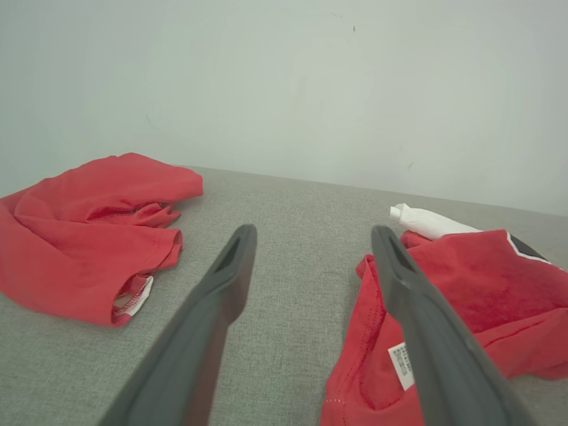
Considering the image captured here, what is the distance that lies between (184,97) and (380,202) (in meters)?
0.441

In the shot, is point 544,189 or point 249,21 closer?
point 249,21

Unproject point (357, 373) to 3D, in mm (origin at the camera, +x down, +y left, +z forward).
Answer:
(103, -47, 185)

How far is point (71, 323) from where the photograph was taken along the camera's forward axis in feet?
0.711

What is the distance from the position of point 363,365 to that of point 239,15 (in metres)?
0.579

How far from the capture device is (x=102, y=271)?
0.233 metres

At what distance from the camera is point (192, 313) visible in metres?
0.073

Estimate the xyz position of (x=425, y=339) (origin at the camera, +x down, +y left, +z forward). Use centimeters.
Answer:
(2.9, -3.2, 6.4)

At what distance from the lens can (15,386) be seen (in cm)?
18.0

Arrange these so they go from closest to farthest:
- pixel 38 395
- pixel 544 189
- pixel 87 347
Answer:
pixel 38 395, pixel 87 347, pixel 544 189

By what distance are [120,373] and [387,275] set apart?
19.1 centimetres

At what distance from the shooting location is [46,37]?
551 mm

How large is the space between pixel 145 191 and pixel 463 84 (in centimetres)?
60.1

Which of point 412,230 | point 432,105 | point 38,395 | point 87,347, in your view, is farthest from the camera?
point 432,105

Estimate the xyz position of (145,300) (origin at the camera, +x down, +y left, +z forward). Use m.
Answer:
(0.069, 0.108, 0.235)

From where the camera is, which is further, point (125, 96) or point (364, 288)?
point (125, 96)

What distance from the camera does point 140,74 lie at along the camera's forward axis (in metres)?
0.574

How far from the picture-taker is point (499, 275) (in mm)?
212

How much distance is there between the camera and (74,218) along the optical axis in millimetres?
274

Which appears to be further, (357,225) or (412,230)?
(357,225)

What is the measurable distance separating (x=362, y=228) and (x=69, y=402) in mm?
289

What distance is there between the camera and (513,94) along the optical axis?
544mm

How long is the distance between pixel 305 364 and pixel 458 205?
38.5 cm
